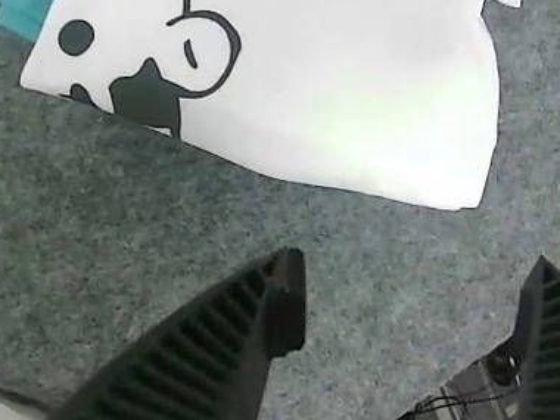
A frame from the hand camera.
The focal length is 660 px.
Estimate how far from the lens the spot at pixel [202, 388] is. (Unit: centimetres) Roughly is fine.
Around 10 centimetres
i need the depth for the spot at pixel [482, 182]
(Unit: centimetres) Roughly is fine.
Around 21 centimetres
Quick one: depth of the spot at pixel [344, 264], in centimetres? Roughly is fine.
Around 28 centimetres
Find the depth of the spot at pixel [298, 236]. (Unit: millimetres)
Around 279 millimetres
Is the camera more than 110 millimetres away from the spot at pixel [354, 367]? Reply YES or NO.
YES
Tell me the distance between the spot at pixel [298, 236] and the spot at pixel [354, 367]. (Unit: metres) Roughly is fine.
Around 0.06 metres
